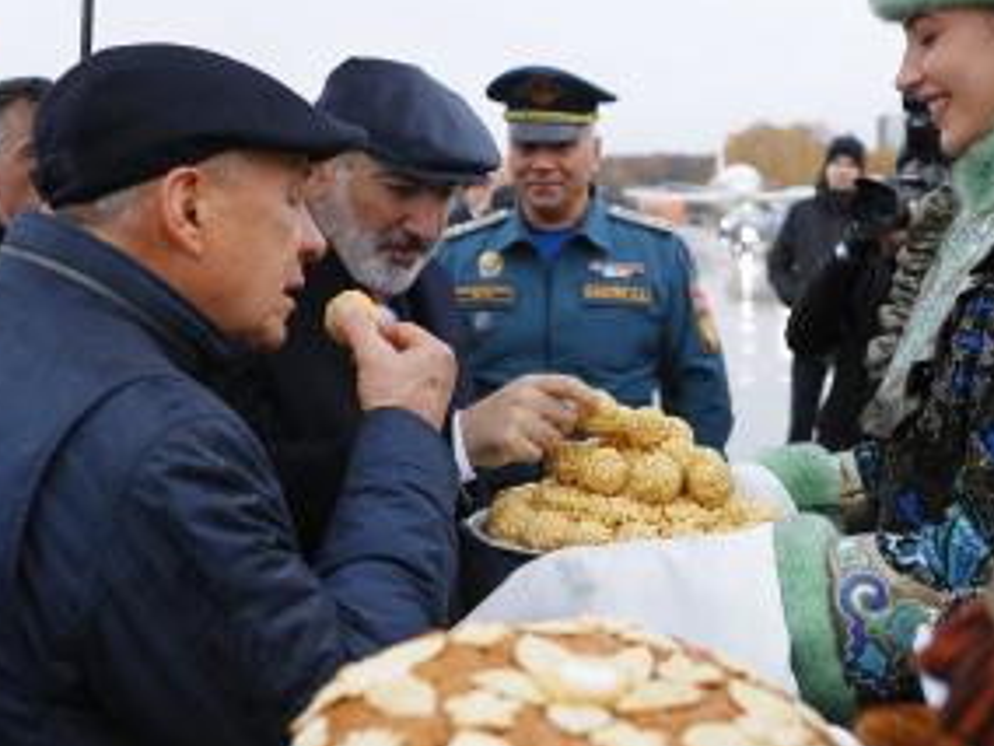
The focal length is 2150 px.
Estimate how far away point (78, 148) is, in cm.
172.5
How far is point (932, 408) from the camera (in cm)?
181.8
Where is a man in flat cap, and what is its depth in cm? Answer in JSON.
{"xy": [393, 271], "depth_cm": 242.6}
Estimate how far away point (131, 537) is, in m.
1.548
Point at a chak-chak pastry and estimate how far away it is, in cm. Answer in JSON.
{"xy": [624, 488], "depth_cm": 204.9}
